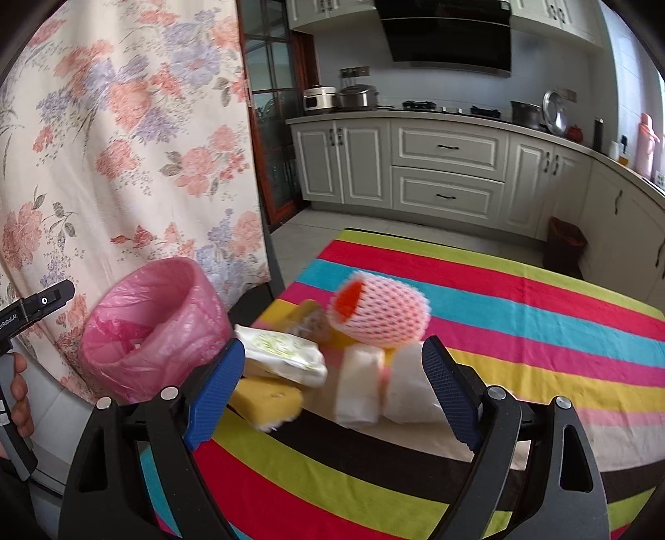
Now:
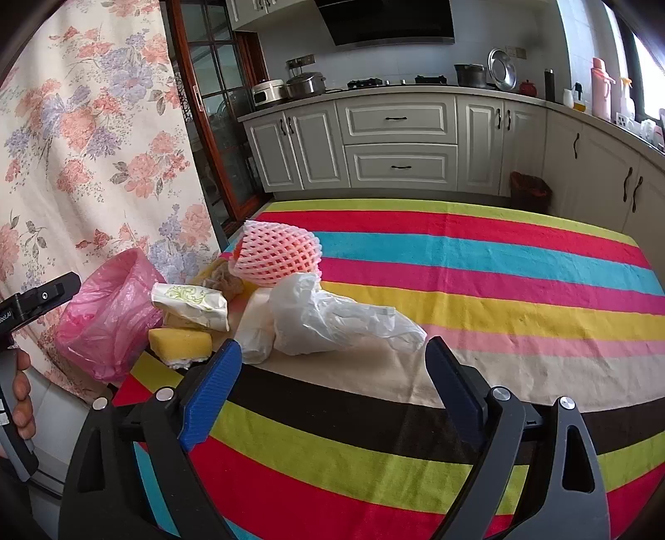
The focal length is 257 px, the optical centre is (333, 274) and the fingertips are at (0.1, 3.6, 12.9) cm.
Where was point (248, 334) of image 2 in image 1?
[358, 401]
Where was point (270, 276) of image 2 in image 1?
[378, 336]
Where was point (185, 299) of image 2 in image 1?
[276, 351]
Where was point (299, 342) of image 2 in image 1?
[416, 415]
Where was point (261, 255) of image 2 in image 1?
[376, 316]
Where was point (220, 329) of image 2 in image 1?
[314, 386]
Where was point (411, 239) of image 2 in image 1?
[497, 303]
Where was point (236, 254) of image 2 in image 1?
[343, 307]
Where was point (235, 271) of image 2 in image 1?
[341, 327]
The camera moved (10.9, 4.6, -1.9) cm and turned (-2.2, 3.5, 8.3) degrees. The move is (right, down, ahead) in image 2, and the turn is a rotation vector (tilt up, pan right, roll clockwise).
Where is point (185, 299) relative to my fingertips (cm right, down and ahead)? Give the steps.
Same point in image 1: (276, 351)
Lens distortion: too large to triangulate
Depth by eye ~ 24.7 cm
Right of the camera ~ -16.3 cm
Down from the camera ~ 2.7 cm
Offset = (right, down, depth) - fingertips = (-16.3, 2.7, 24.7) - (0.1, 3.6, 12.9) = (-16.4, -0.9, 11.8) cm
Between the fingers? no
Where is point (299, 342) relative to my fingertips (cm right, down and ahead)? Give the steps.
Same point in image 1: (416, 415)
Lens distortion: too large to triangulate
Depth by eye ~ 21.5 cm
Right of the camera ~ -3.0 cm
Down from the camera ~ 5.9 cm
Offset = (right, down, depth) - fingertips = (-3.0, 5.9, 21.5) - (0.1, 3.6, 12.9) = (-3.1, 2.3, 8.6) cm
Between the fingers? no
